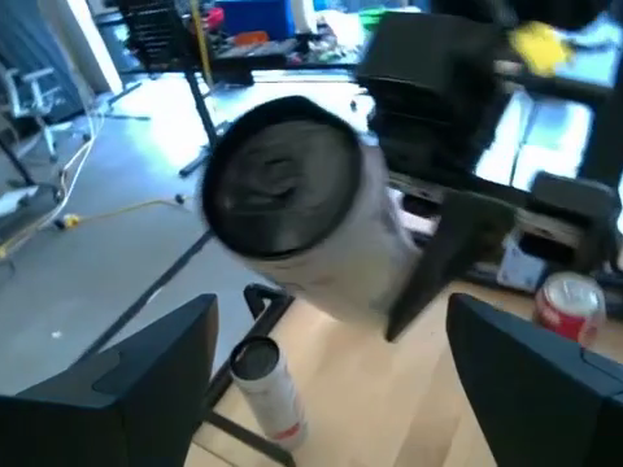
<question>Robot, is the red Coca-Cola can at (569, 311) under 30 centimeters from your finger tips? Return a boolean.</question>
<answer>false</answer>
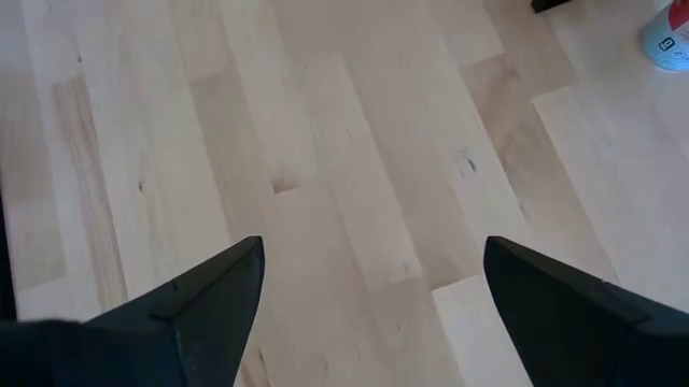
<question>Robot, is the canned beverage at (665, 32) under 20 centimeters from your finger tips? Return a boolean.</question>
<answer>false</answer>
